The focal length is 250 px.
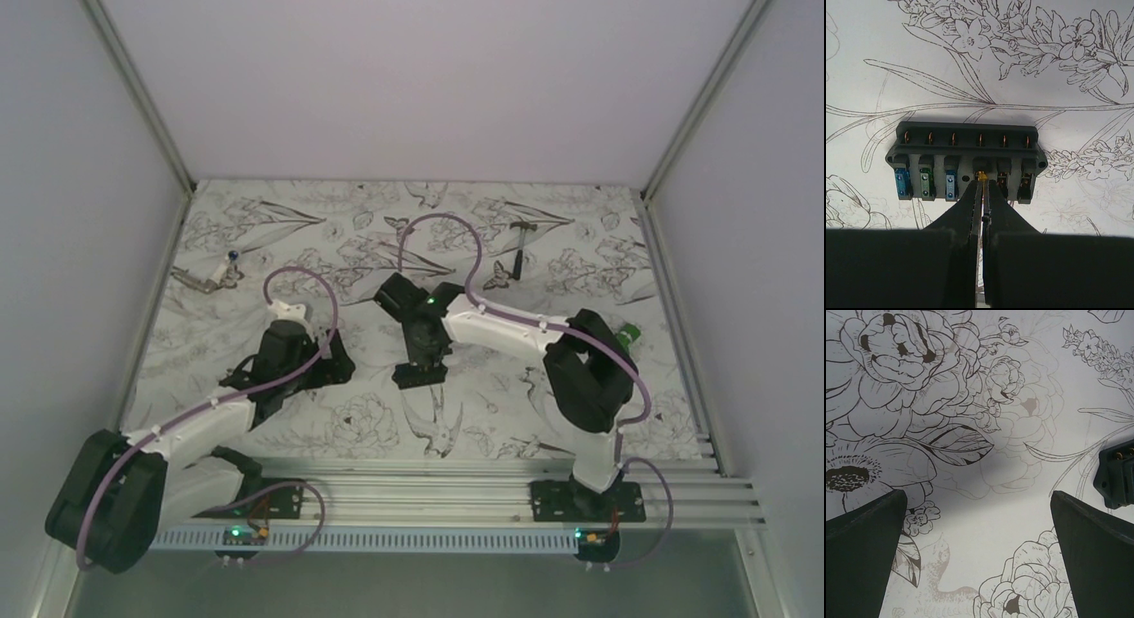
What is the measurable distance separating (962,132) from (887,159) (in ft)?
0.18

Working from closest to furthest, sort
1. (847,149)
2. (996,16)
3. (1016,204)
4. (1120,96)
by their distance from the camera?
(996,16), (1120,96), (847,149), (1016,204)

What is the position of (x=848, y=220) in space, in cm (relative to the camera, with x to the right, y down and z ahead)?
(-11.4, 5.8, 21.9)

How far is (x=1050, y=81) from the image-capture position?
0.16m

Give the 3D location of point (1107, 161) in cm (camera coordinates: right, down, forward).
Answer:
(9.6, 0.5, 18.6)

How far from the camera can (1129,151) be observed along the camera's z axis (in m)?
0.18

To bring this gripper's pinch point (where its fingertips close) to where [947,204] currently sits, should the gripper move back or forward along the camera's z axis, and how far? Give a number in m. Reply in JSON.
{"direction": "forward", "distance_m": 0.060}

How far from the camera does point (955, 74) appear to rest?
155 millimetres

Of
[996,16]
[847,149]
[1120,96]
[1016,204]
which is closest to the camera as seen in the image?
[996,16]

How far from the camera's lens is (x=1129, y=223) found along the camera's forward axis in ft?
0.72

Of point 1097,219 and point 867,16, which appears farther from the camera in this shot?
point 1097,219

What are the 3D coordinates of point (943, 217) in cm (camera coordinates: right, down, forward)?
(-1.3, 2.2, 8.9)

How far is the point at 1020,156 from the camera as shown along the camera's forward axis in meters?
0.16

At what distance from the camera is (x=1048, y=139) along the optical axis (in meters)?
0.18

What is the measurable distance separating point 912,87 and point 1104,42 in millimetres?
118

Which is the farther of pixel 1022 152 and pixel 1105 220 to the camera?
pixel 1105 220

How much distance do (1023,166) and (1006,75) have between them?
0.186 feet

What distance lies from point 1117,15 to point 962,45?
0.289 ft

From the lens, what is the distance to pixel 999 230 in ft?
0.25

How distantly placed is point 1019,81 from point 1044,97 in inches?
0.79

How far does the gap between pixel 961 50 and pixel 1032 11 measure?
4.5 centimetres

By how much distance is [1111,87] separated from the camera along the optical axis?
158 mm

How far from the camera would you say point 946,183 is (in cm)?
15.9

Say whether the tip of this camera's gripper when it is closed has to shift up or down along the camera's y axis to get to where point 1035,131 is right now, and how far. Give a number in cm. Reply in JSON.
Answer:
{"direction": "up", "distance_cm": 3.4}

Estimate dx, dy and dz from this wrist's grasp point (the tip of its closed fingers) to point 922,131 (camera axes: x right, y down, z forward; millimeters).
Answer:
(-35, -33, 16)

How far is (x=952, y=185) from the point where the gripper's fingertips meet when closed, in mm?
17

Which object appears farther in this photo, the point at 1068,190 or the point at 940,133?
the point at 1068,190
